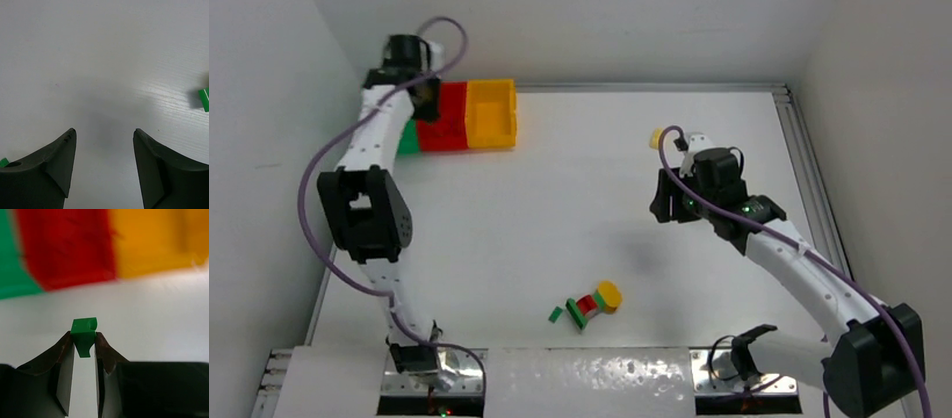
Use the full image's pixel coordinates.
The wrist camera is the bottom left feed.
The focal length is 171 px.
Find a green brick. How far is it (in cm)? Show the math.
Position in the image: (84, 327)
Edge pixels: (72, 337), (95, 337)
Span in the image = 95 - 72 = 23 px
Physical span ≈ 1.8 cm
Depth = focal length · physical span / span in the image = 171 · 1.8 / 23 = 13.4 cm
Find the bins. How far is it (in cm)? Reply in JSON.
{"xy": [68, 248], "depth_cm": 27.9}
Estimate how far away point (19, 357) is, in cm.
36.5
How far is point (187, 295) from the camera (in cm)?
27.5
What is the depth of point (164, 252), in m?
0.263
